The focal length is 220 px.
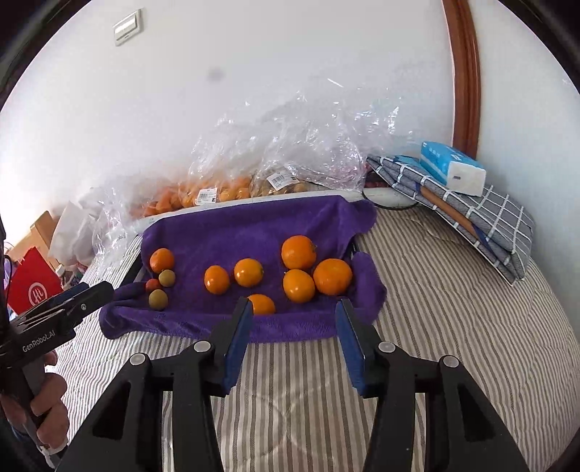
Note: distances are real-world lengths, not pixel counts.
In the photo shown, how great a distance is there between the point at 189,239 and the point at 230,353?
32.3 cm

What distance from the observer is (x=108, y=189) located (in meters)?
0.306

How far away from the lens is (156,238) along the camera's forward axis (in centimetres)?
33.3

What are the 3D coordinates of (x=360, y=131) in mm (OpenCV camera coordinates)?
(98, -172, 292)

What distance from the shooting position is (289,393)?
169 mm

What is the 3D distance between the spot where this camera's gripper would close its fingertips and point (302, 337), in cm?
8.9

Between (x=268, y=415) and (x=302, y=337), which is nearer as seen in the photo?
(x=268, y=415)

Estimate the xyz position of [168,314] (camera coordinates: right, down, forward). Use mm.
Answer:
(-137, 74, 206)

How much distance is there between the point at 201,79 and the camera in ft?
1.148

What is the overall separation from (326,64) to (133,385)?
0.534 metres

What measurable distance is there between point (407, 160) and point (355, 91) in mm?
193

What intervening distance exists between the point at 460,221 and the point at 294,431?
1.051 ft

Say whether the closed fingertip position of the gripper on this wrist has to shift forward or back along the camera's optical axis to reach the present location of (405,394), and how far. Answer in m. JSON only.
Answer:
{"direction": "back", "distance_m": 0.080}

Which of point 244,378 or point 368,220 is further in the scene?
point 368,220

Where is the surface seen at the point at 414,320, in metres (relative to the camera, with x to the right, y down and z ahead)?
(0.128, 0.078, 0.203)

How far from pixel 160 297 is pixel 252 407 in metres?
0.177

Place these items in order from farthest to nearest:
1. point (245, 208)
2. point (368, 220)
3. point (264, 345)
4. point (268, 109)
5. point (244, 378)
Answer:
point (268, 109) → point (245, 208) → point (368, 220) → point (264, 345) → point (244, 378)

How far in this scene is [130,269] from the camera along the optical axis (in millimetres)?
276

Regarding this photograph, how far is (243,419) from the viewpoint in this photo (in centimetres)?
15.1

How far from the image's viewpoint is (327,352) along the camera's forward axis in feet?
0.644

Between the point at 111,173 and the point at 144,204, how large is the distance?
0.790ft

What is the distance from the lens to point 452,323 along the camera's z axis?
188 millimetres

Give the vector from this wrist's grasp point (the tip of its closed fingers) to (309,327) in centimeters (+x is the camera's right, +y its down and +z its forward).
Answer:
(1.2, 3.7, 6.5)

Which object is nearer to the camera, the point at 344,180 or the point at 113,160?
the point at 344,180

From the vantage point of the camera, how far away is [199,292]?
266 millimetres

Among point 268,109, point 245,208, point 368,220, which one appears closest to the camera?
point 368,220

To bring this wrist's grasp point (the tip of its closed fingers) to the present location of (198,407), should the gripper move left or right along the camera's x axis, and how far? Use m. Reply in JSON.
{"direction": "left", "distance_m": 0.028}
